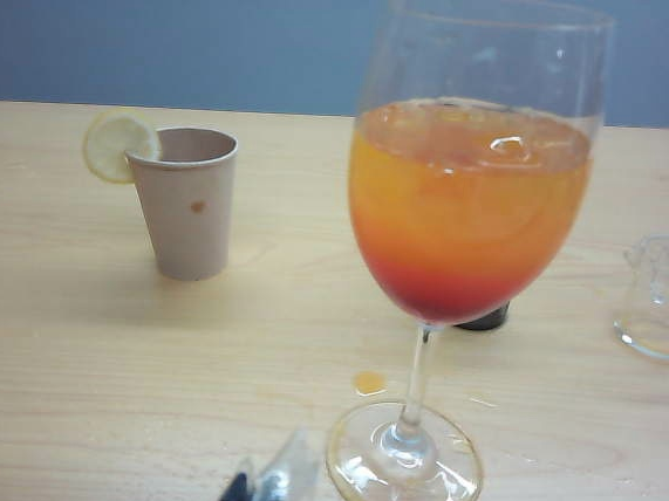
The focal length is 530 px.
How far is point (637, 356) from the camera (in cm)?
33.6
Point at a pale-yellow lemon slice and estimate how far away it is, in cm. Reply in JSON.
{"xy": [120, 145], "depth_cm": 33.8}
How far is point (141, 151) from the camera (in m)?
0.346
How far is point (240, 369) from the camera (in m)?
0.313
